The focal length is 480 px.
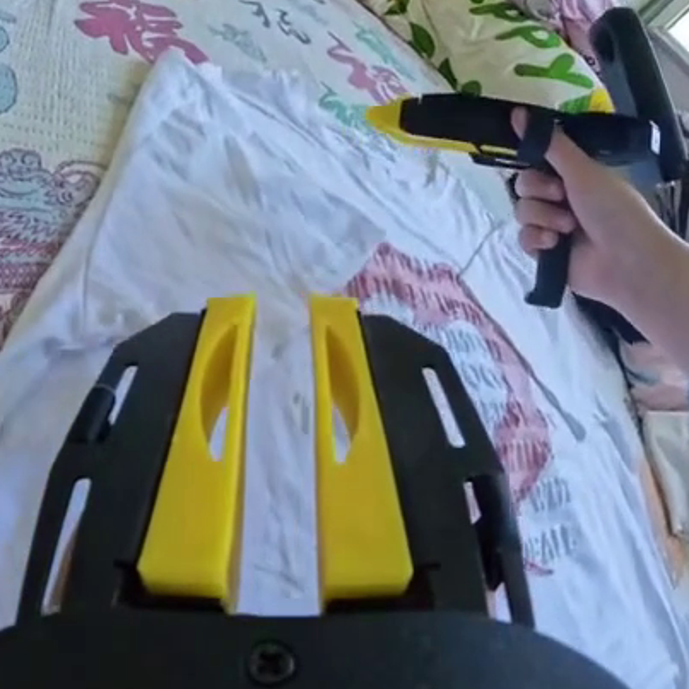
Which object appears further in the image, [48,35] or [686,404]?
[686,404]

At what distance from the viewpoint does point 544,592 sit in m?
0.316

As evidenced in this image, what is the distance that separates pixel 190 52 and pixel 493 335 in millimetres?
397

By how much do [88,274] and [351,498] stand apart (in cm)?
19.7

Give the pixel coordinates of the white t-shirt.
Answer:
[224, 217]

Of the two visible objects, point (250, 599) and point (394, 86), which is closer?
point (250, 599)

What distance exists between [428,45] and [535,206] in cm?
101.6

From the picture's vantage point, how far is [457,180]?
0.612 meters

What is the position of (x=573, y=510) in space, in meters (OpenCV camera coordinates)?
(0.205, 0.149, 0.395)

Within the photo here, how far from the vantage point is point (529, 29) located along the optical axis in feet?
3.229

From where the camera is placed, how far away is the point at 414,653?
0.171 feet

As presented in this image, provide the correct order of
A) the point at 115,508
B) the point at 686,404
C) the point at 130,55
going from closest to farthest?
1. the point at 115,508
2. the point at 130,55
3. the point at 686,404

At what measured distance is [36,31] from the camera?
0.264m

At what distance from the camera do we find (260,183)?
0.340 m

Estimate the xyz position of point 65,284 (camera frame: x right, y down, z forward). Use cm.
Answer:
(-13.3, -2.6, 20.3)

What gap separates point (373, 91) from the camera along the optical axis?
60.6cm

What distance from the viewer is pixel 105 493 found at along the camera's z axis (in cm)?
7.0

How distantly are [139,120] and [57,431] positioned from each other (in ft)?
0.748
